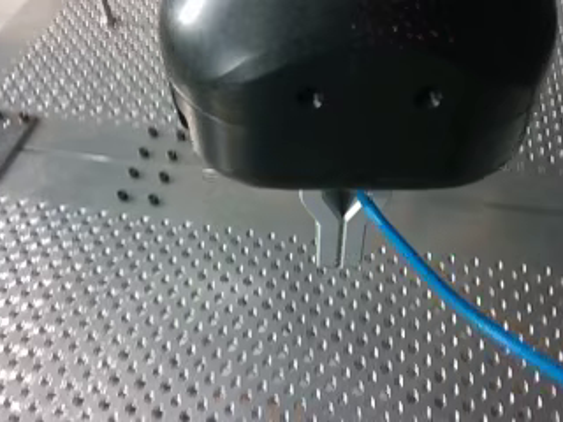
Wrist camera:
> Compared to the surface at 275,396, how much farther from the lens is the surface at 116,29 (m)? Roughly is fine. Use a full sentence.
From the viewpoint, the surface at 116,29 is farther than the surface at 275,396 by approximately 0.30 metres.
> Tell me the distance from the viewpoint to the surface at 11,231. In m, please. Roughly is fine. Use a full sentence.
The surface at 11,231 appears at a camera distance of 0.49 metres.
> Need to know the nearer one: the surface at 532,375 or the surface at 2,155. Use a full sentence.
For the surface at 532,375 versus the surface at 2,155, closer to the camera is the surface at 532,375.
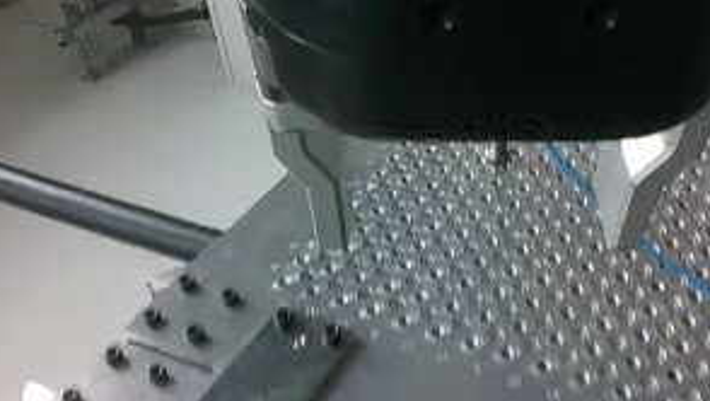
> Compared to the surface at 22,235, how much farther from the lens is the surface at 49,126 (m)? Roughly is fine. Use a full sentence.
From the viewpoint, the surface at 49,126 is farther than the surface at 22,235 by approximately 0.29 metres.
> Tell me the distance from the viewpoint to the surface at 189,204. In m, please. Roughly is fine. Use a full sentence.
The surface at 189,204 appears at a camera distance of 1.62 metres.
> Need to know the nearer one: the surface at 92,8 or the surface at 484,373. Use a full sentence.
For the surface at 92,8 versus the surface at 484,373, closer to the camera is the surface at 484,373.
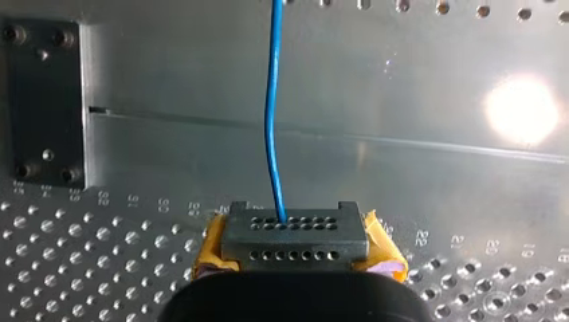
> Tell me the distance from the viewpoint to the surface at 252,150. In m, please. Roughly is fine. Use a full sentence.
The surface at 252,150 appears at a camera distance of 0.24 metres.
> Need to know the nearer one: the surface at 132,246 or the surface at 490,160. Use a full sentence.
For the surface at 132,246 versus the surface at 490,160, closer to the camera is the surface at 490,160.
